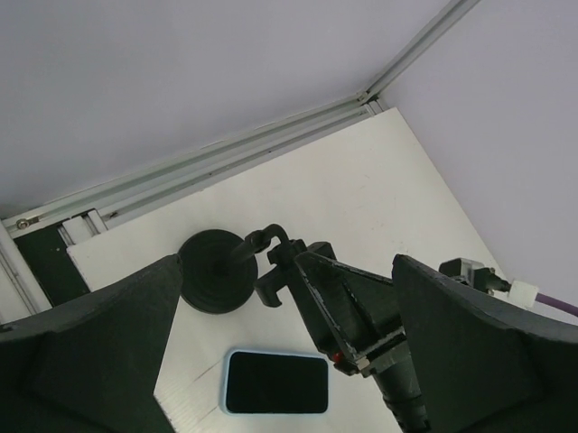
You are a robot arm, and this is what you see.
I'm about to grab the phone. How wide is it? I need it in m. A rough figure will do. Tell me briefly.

Probably around 0.07 m.

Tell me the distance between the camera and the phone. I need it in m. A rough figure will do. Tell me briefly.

That's 0.45 m.

